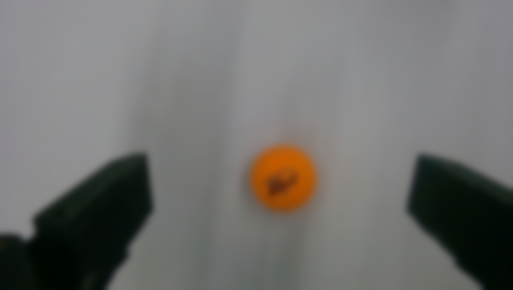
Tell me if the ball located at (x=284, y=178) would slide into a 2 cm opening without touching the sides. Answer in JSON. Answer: {"estimate": false}
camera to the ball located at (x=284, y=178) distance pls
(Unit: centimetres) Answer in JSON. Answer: {"estimate_cm": 14.4}
